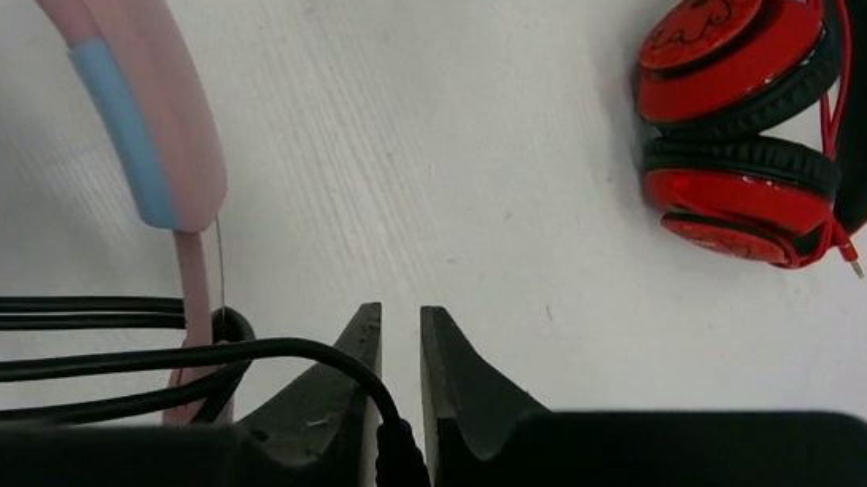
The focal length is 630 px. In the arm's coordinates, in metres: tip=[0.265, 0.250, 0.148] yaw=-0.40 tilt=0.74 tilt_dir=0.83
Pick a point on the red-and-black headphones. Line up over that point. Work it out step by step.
Red-and-black headphones: pixel (740, 58)
Going straight down, the gripper lands at: (306, 217)
Offset right in the picture ≈ 0.177 m
Offset up in the picture ≈ 0.071 m
Picture right, in the arm's axes = (cos(yaw), sin(yaw)) = (cos(-0.40), sin(-0.40)) = (0.921, -0.389)
Picture up, in the arm's axes = (-sin(yaw), cos(yaw)) = (0.389, 0.921)
Move = offset right × picture right + offset up × picture up = 0.177 × (0.921, -0.389) + 0.071 × (0.389, 0.921) = (0.191, -0.003) m
Goal = tip + move = (0.265, 0.250) + (0.191, -0.003) = (0.456, 0.247) m
Length of the move = √(0.191² + (-0.003)²) = 0.191 m
Lined up to begin with (within 0.02 m)? 0.191 ≥ 0.02, so no
